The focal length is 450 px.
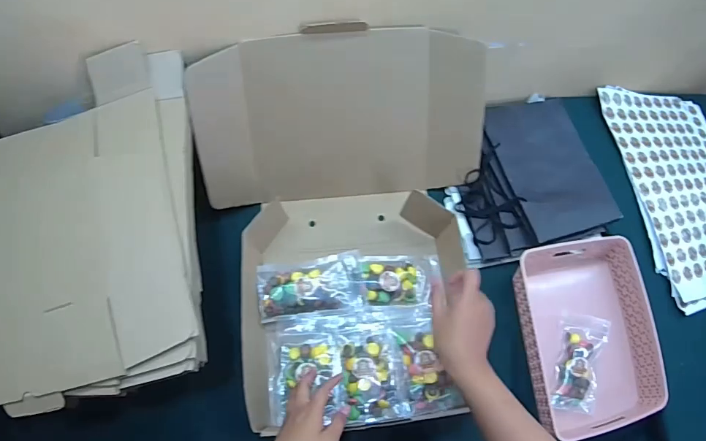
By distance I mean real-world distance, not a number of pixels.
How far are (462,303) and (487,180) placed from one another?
330mm

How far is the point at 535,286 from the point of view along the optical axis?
2.249ft

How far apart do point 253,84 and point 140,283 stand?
0.366 meters

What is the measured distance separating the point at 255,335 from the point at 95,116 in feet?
1.351

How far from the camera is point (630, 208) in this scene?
771 millimetres

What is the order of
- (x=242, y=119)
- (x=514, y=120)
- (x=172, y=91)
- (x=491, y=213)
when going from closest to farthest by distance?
(x=172, y=91) < (x=242, y=119) < (x=491, y=213) < (x=514, y=120)

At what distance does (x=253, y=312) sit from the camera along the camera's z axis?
65.9cm

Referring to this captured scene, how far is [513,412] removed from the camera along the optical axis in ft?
1.453

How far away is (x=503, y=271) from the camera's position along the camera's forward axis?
2.485ft

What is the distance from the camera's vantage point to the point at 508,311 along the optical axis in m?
0.737

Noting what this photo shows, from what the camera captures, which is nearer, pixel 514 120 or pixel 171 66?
pixel 171 66

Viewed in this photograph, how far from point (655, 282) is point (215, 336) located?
796 mm

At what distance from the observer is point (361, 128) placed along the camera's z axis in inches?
29.56

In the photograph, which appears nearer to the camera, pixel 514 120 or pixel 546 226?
pixel 546 226

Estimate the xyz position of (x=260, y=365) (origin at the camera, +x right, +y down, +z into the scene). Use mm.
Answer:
(-138, 217, 636)

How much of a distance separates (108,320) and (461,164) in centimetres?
61.3

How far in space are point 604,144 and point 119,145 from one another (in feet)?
3.003

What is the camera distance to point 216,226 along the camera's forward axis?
0.754 meters

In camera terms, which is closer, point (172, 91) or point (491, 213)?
point (172, 91)

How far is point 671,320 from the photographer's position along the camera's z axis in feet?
2.116

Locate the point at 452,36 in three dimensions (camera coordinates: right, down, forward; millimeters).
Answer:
(163, -297, 671)

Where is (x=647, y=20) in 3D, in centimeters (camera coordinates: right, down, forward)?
(58.2, -38.8, 67.8)

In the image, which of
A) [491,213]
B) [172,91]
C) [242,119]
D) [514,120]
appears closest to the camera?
[172,91]
